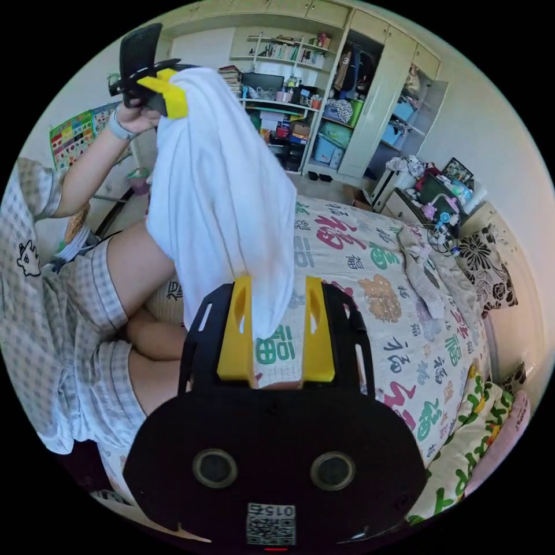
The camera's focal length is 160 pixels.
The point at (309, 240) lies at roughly 22 in from the camera.
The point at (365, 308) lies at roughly 18 in from the camera.
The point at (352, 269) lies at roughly 20 in from the camera.
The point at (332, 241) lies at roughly 23 in from the camera.
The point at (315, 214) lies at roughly 26 in from the camera.
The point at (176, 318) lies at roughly 14 in from the camera.
